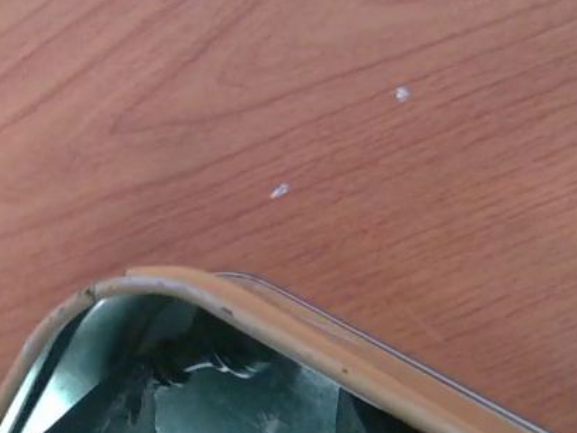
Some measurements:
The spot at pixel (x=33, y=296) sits 5.1 inches from the camera.
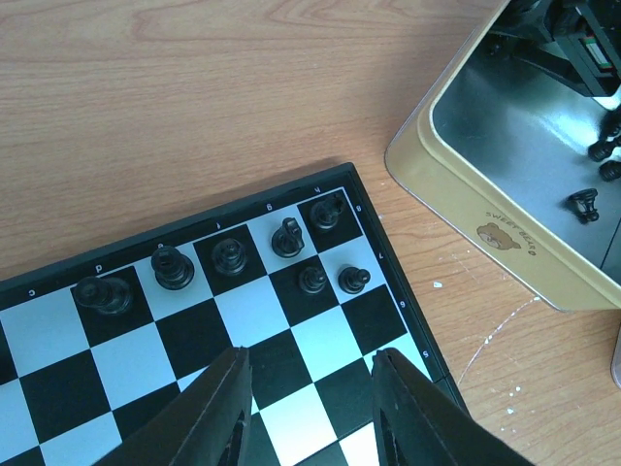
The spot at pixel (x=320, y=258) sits 8.7 inches from the camera.
